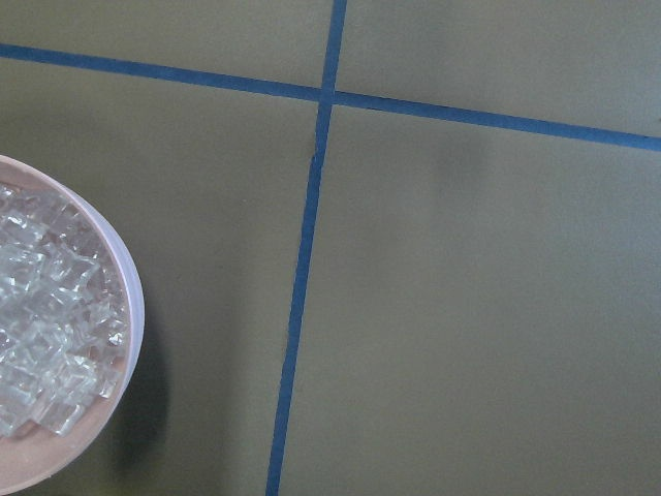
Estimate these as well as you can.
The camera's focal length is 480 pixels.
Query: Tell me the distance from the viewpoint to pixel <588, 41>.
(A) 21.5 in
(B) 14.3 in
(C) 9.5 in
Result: B
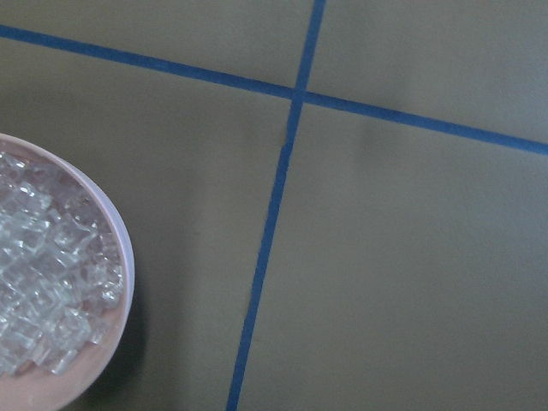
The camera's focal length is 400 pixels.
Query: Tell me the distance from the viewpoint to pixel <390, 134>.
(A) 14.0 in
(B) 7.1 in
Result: A
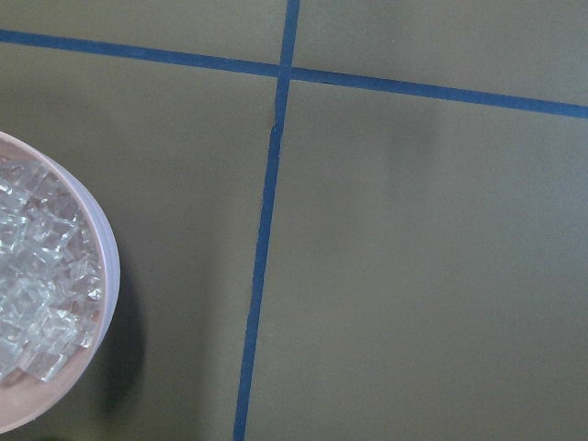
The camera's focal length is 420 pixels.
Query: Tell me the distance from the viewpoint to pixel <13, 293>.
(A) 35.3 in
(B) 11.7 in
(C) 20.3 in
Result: B
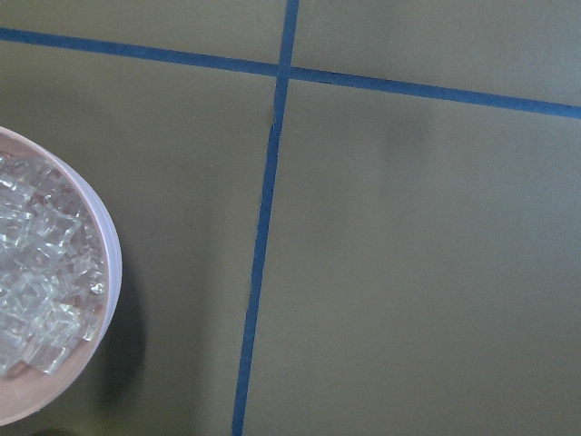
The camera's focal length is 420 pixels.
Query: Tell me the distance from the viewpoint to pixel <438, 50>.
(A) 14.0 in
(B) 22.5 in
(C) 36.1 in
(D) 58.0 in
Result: A
